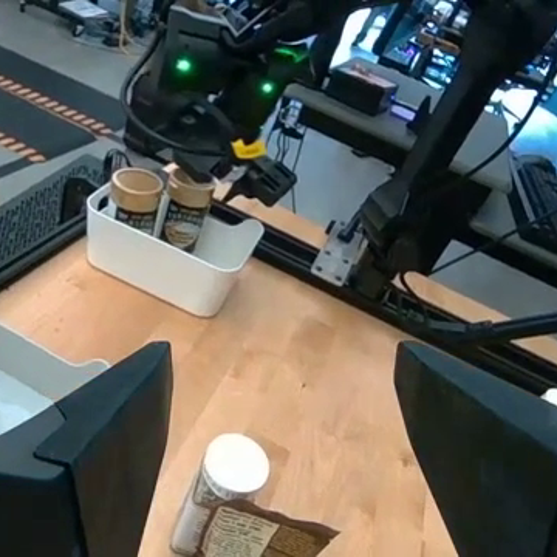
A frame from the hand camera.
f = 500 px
The distance from the gripper fingertips to the brown packet near column 249, row 531 is what? [centimetres] Tell me briefly. -> About 25.0 centimeters straight-line.
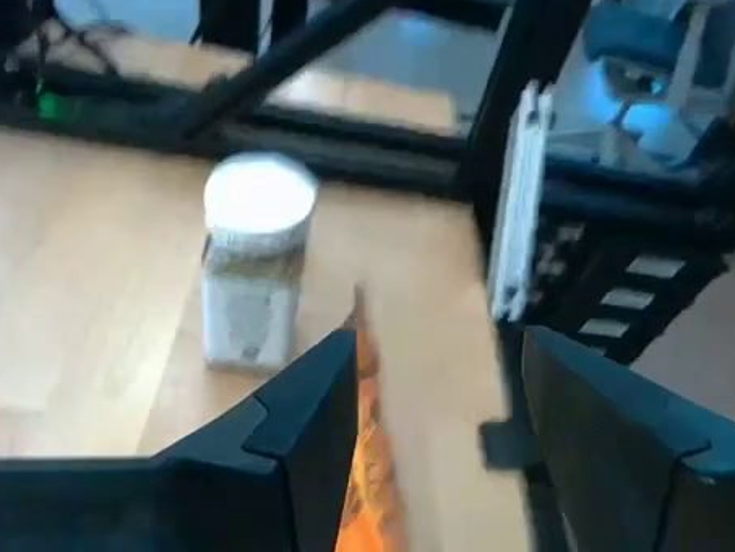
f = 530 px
The distance from the gripper fingertips to the white-capped jar near column 262, row 187 is what? [centimetres] Tell me briefly. -> About 13.7 centimeters straight-line.
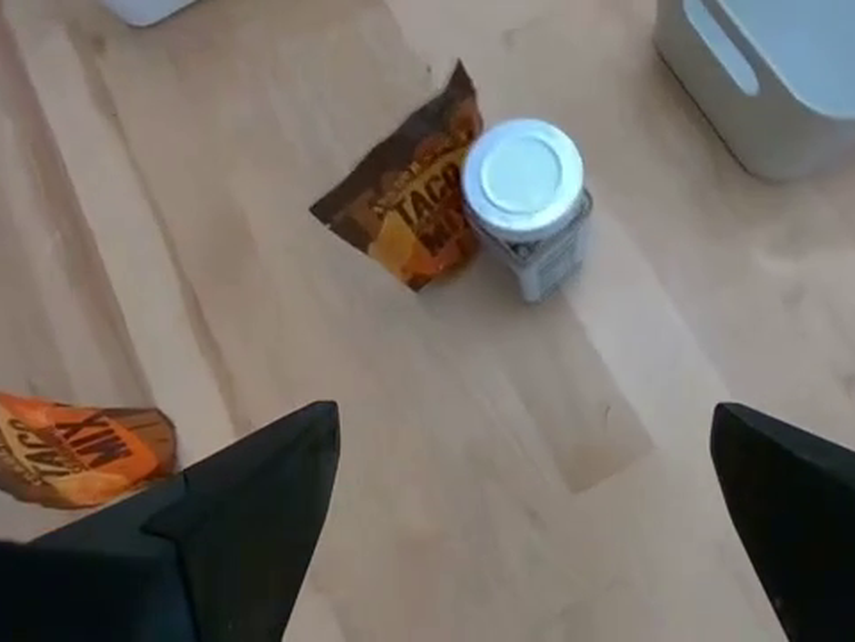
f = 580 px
The distance from the gripper fingertips to the white-capped jar near column 522, row 181 is what? [centimetres] Tell me briefly. -> About 12.5 centimeters straight-line.
